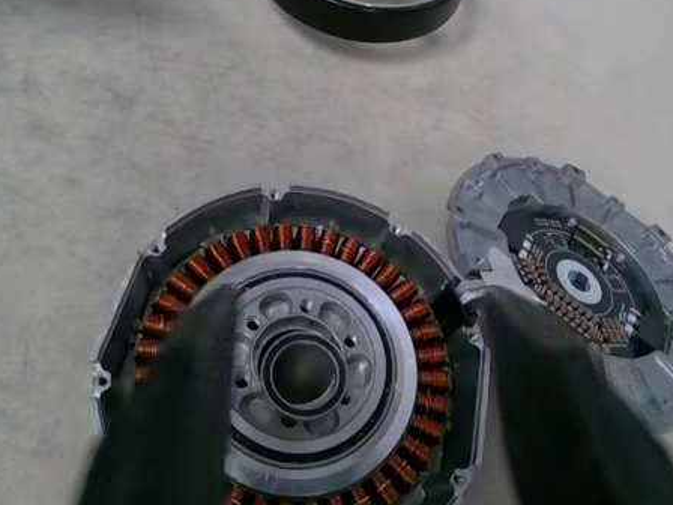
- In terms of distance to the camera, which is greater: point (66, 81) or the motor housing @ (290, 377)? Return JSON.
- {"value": "point (66, 81)"}
